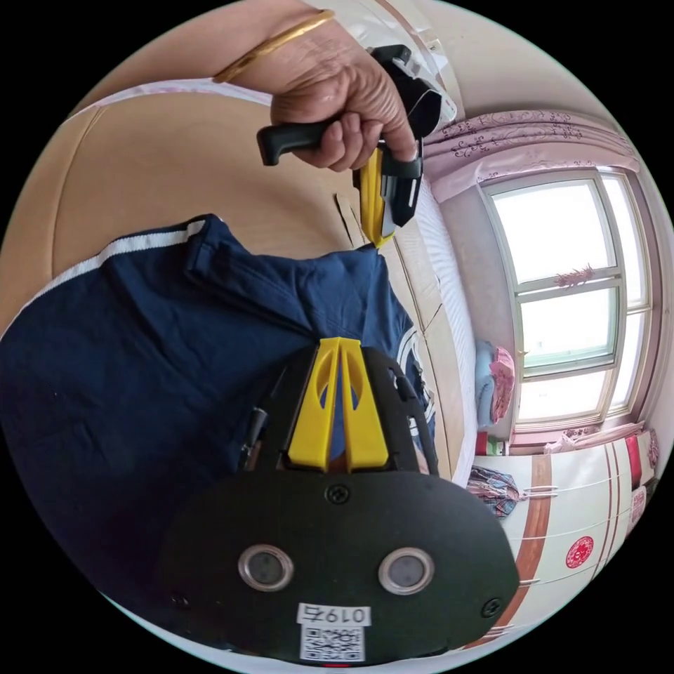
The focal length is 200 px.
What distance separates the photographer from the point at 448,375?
3.496ft

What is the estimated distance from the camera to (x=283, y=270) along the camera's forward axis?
0.278m

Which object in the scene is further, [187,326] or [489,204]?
[489,204]

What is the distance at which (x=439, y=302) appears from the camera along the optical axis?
3.565 ft

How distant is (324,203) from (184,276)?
38.6 cm

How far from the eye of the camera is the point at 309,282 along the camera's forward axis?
31.9 cm

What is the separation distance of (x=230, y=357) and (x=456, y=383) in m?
1.368

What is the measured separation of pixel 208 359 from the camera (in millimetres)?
205

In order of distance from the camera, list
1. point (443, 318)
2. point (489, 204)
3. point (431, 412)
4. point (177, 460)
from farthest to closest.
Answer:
point (489, 204), point (443, 318), point (431, 412), point (177, 460)

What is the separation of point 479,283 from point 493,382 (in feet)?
5.345

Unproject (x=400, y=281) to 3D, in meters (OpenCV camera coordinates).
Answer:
(0.227, -0.232, 0.696)

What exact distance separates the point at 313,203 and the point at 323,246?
0.377 ft

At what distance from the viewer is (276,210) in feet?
1.031

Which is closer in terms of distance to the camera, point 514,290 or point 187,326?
point 187,326

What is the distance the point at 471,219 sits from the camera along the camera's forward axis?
7.637 feet

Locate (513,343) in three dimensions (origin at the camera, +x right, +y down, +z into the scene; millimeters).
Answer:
(3172, -9, 2784)

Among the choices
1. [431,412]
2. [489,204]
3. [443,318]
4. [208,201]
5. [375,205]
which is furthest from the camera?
[489,204]

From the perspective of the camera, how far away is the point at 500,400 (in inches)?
90.90

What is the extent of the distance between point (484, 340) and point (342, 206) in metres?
3.674

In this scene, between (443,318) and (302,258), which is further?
(443,318)

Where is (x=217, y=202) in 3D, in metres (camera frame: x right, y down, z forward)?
(-0.192, -0.223, 0.228)

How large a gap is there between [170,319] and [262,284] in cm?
12.7

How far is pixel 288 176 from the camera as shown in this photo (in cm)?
33.9
